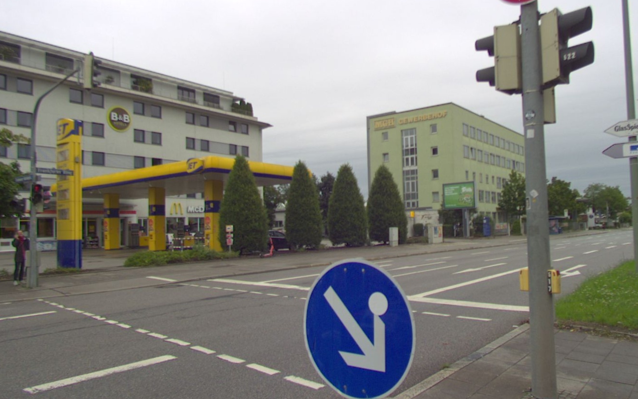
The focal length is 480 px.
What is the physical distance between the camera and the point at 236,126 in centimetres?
6020

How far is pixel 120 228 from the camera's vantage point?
41019mm

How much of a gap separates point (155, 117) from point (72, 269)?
39240 millimetres

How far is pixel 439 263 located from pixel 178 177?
16665mm

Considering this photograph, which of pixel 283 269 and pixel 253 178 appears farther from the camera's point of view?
pixel 253 178

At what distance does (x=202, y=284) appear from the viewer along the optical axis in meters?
15.6

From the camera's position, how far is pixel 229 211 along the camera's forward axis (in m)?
25.6

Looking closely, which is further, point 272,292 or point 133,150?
point 133,150

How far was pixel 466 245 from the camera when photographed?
4012 centimetres

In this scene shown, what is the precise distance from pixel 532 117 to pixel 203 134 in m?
54.8

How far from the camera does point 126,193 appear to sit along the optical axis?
3918 cm

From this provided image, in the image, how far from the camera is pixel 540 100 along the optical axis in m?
3.93

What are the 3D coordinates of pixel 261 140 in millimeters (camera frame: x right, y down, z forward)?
(-7528, -7494, 63746)

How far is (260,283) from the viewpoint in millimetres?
14987

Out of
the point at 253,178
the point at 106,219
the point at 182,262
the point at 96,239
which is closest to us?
the point at 182,262

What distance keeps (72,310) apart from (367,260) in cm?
1602

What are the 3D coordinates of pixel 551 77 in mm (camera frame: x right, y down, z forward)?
(2010, -1021, 4057)

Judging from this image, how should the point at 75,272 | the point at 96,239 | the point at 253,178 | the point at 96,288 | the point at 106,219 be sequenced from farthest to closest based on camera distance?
1. the point at 96,239
2. the point at 106,219
3. the point at 253,178
4. the point at 75,272
5. the point at 96,288

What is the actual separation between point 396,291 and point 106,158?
42810mm

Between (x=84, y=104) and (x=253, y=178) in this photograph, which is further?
(x=84, y=104)

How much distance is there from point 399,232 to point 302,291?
25.2m

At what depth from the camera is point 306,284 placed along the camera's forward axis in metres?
14.0

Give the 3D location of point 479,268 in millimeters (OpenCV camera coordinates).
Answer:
(5805, 2434, 16955)
